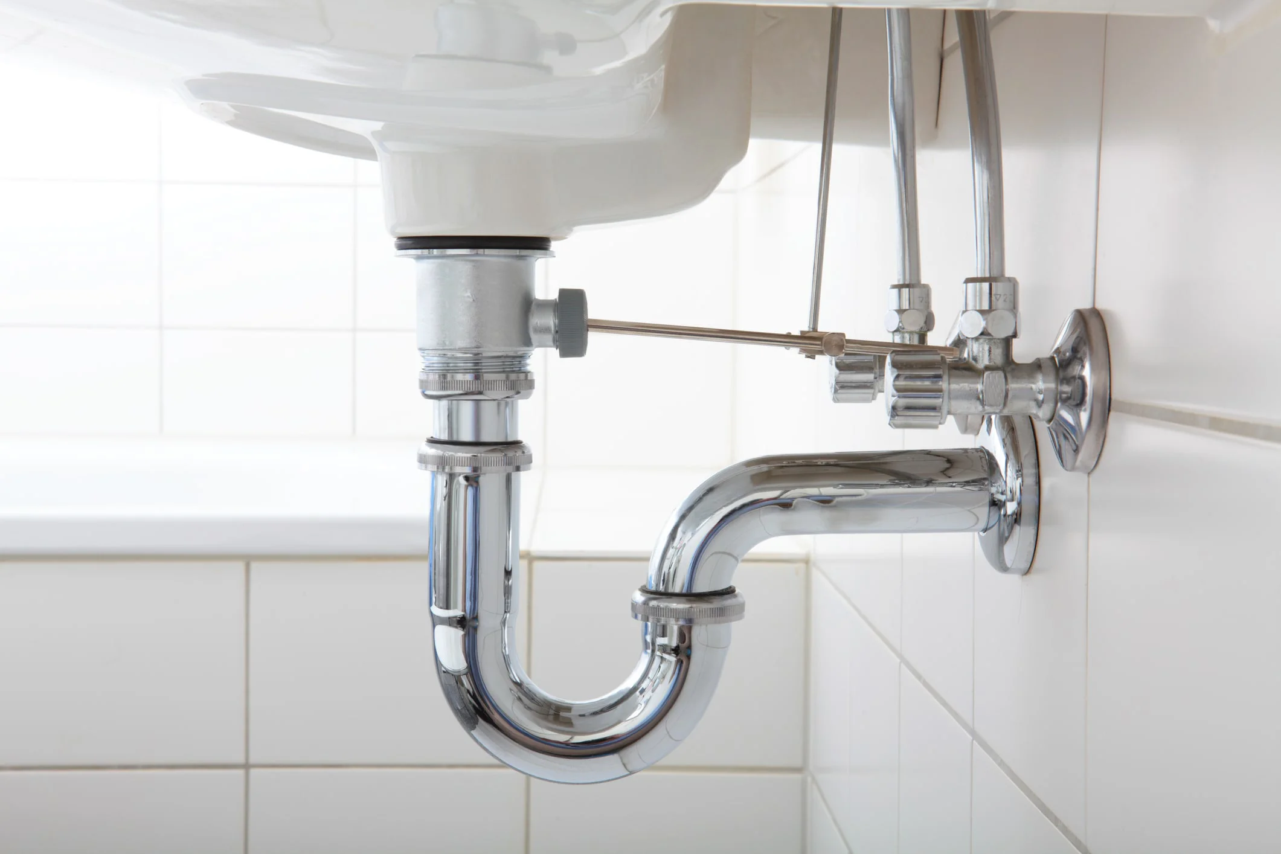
Find the real distance, not the image one, between the black rubber gasket @ 474,243 and the knurled chrome nut @ 688,607. Round it. Don't use digits.
Answer:
Sixteen centimetres.
Estimate the real-world distance between the spot at 1230,361 and the chrome escutcheon plate @ 1081,391. Round it. Don't use digits.
Answer:
Eight centimetres.
Along the viewing direction, how far away is the knurled chrome nut @ 688,607? Round it. Don't use digits.
Answer:
Sixty-eight centimetres.
Guess how far the chrome escutcheon plate @ 1081,391 is from the lens. Round it. Don't use digits.
Answer:
Sixty-one centimetres.
From the spot at 870,63, how far is the spot at 1149,698? Round it. Don't use digits.
Answer:
Thirty-three centimetres.
So how far away from us is the black rubber gasket in this picture? Round it. Don't use digits.
Answer:
Sixty-six centimetres.
Guess how far the spot at 527,14 is from the lens. Round it. Don't use digits.
Answer:
Fifty-two centimetres.
